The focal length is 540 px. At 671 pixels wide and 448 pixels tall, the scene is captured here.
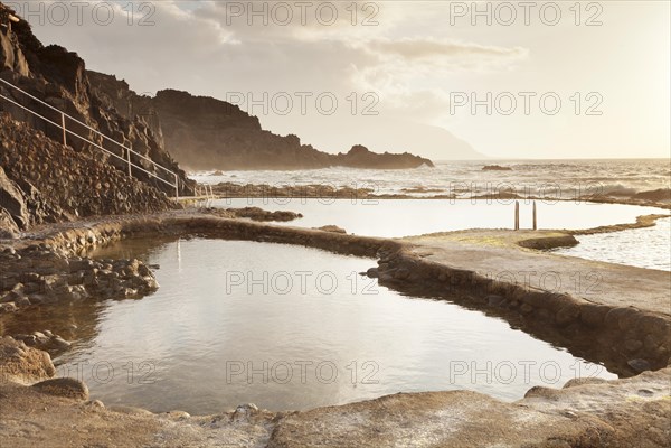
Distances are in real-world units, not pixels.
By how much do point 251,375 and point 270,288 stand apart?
4821 mm

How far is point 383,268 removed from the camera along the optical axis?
13.6 m

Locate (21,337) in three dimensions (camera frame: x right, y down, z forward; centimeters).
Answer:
(-459, 166, 793)

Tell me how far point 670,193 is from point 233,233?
3452 cm

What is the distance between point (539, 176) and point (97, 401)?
234ft

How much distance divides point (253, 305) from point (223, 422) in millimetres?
5350

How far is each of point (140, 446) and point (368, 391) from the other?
2.96m

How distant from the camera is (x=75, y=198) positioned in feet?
65.3

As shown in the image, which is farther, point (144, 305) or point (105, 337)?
point (144, 305)

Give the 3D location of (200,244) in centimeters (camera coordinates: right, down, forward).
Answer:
(-446, 68, 1792)

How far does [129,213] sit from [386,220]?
37.1 feet

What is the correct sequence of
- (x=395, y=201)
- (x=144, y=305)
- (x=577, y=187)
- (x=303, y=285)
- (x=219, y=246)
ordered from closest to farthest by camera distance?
(x=144, y=305) < (x=303, y=285) < (x=219, y=246) < (x=395, y=201) < (x=577, y=187)

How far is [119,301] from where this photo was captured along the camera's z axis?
1065 cm

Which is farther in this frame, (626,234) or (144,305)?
(626,234)

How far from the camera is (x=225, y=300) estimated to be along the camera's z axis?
10555mm

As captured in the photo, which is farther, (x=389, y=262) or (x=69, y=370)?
(x=389, y=262)

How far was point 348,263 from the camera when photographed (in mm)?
14977

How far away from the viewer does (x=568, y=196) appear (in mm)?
44250

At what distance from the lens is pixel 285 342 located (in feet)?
27.0

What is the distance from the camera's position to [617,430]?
4.75 m

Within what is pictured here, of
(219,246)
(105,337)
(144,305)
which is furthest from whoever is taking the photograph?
(219,246)

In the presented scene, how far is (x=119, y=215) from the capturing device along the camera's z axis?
21.2 m

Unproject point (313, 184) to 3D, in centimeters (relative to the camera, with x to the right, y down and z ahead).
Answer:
(-233, -425, 5794)
